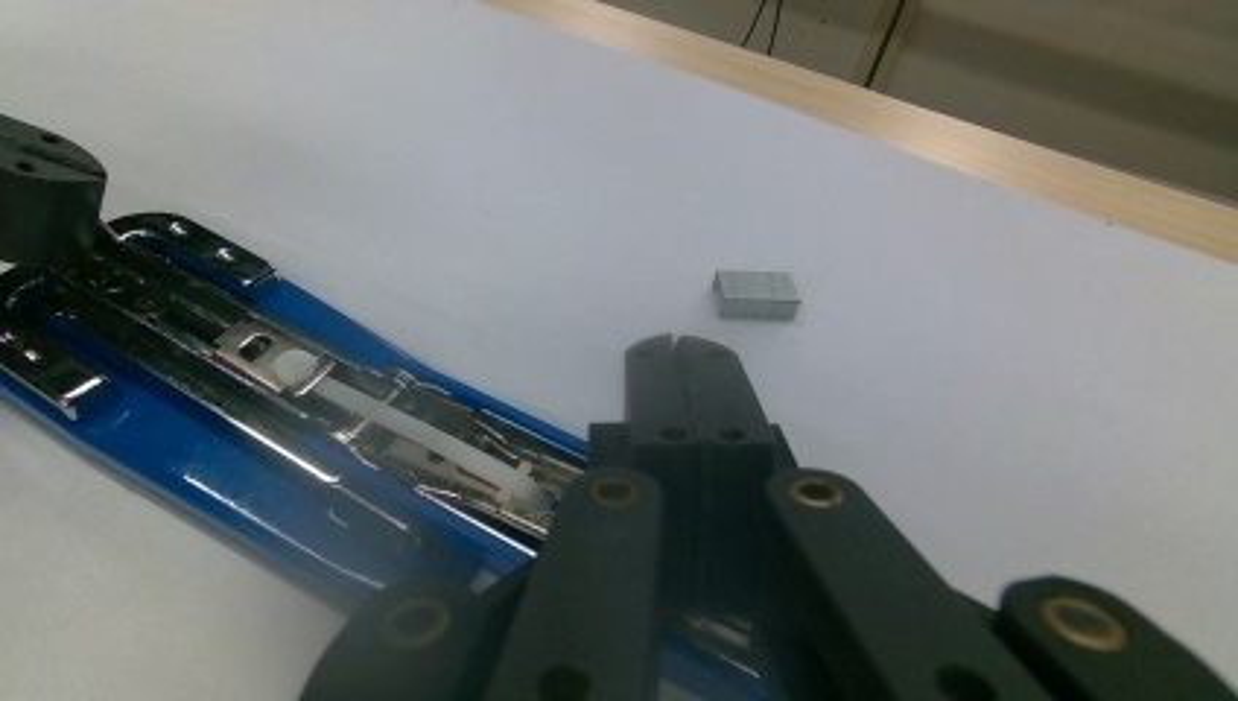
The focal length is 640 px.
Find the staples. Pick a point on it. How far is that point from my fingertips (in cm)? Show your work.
Where the fingertips would meet: at (668, 386), depth ≈ 11.2 cm
Staples: at (757, 293), depth ≈ 18.6 cm
Forward = object depth - fingertip depth = 18.6 - 11.2 = 7.4 cm
Right of the fingertips ≈ 3.2 cm
Down from the fingertips ≈ -2.3 cm
Distance = sqrt(forward^2 + right^2 + down^2) = sqrt(7.4^2 + 3.2^2 + (-2.3)^2) = 8.4 cm
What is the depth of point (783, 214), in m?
0.228
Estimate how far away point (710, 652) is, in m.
0.085
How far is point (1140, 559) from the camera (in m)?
0.150
